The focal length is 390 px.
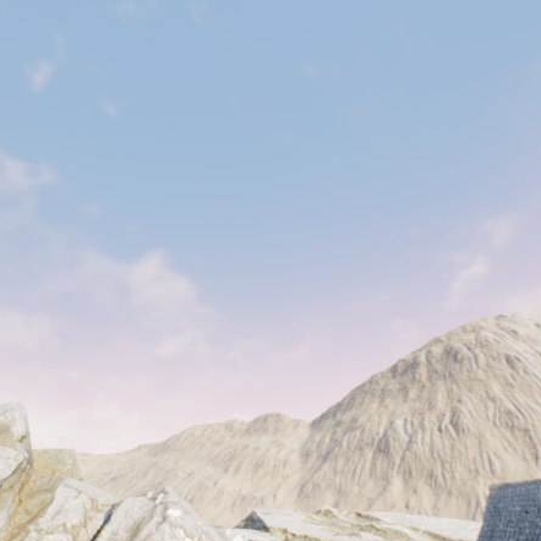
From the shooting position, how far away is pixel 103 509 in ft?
62.0

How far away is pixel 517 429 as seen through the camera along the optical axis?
2559 inches

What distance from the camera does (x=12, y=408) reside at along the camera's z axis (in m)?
19.9

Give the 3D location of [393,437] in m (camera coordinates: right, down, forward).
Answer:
(23.40, 33.01, 75.28)

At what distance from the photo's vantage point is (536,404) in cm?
6891

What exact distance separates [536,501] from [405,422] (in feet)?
237

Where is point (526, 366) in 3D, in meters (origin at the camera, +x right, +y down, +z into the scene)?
(49.00, 19.48, 79.36)

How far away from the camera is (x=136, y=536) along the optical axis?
15.8m

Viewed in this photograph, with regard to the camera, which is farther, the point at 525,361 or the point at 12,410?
the point at 525,361

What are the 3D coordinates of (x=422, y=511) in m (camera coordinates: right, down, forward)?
(21.81, 35.30, 55.54)

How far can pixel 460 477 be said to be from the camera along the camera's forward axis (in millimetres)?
59161

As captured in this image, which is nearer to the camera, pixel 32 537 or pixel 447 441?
pixel 32 537

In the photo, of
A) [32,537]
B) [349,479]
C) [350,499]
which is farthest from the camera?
[349,479]

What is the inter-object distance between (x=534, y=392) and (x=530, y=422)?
8954 millimetres

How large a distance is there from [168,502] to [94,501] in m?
4.49

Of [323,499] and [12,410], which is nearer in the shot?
[12,410]

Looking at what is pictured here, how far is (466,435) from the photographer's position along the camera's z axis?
67519mm

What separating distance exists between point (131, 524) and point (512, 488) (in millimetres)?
15916

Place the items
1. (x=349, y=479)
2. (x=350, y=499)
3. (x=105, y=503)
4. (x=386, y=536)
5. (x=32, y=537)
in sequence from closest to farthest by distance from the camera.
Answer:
(x=32, y=537) → (x=105, y=503) → (x=386, y=536) → (x=350, y=499) → (x=349, y=479)

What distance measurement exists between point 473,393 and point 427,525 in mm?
57428

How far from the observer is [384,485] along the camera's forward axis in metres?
65.1

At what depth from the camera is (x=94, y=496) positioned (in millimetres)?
19155

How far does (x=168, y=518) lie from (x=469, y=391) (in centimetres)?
7737
